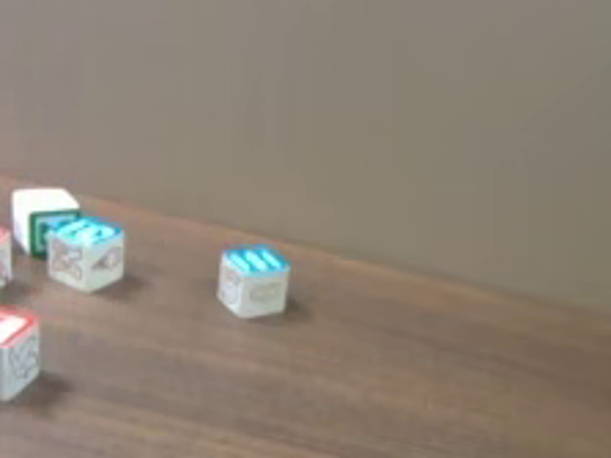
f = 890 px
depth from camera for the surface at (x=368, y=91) 24.0 in
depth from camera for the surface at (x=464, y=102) 23.4 in
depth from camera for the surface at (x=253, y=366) 19.3 in
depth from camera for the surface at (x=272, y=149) 25.3 in
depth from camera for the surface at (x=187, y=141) 25.9 in
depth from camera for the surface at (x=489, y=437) 17.6 in
